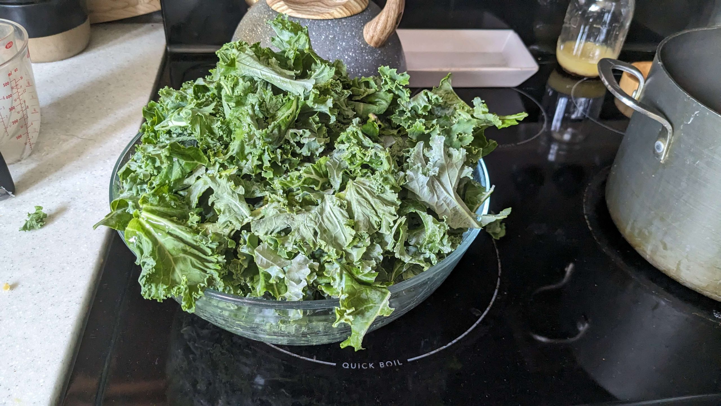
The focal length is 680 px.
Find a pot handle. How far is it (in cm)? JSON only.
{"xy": [634, 101], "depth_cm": 53.1}
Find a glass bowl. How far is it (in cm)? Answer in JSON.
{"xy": [309, 312], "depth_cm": 43.6}
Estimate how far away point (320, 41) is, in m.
0.64
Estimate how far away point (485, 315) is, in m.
0.54
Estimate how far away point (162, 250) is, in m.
0.41
